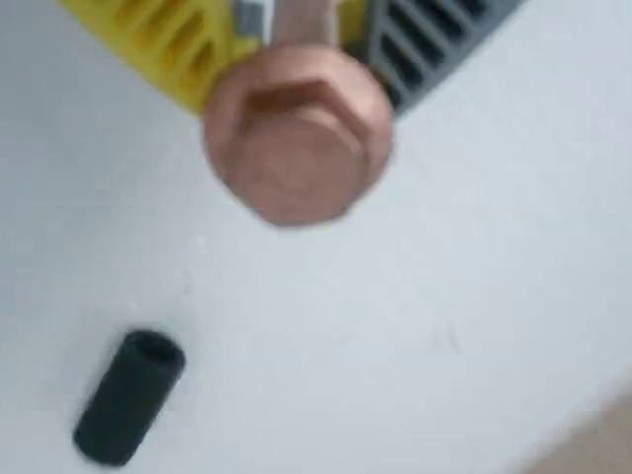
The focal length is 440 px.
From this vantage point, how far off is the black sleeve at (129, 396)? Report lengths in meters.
It's about 0.207 meters away.
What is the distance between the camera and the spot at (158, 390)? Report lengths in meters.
The depth is 0.209 meters.
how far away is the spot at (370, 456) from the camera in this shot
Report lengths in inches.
Its depth is about 8.3 inches.
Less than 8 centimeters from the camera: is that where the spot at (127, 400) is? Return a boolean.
False
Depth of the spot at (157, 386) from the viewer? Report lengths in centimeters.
20.9 centimeters from the camera.
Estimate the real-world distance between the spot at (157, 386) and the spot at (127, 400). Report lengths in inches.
approx 0.5 inches
